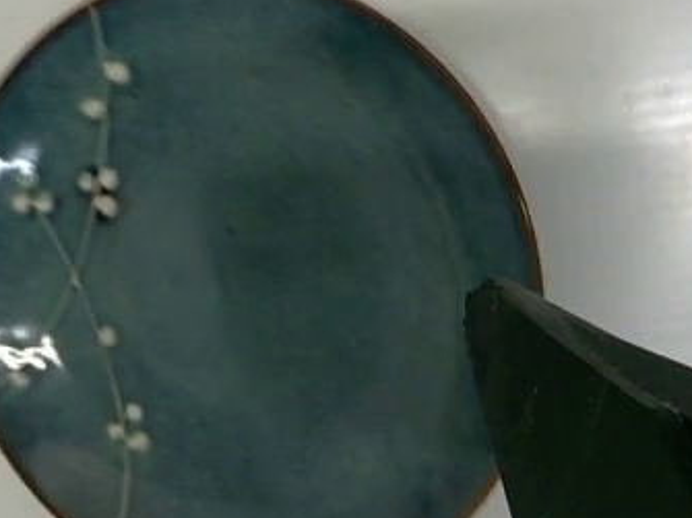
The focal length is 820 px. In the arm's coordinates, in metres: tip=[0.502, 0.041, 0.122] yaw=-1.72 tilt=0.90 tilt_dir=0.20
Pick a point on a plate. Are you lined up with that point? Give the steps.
Plate: at (234, 207)
Where the gripper would land if lowered vertically: (376, 233)
Error right in the image ≈ -0.050 m
Error up in the image ≈ 0.007 m
Image right, in the arm's axes = (cos(yaw), sin(yaw)) = (cos(-1.72), sin(-1.72)) = (-0.149, -0.989)
Image up, in the arm's axes = (-sin(yaw), cos(yaw)) = (0.989, -0.149)
Move = error right × image right + error up × image up = -0.050 × (-0.149, -0.989) + 0.007 × (0.989, -0.149) = (0.014, 0.048) m
Target = tip + move = (0.502, 0.041) + (0.014, 0.048) = (0.516, 0.089) m
Length of the move = √(0.014² + 0.048²) = 0.050 m
Lined up (within 0.02 m)? 0.050 ≥ 0.02, so no
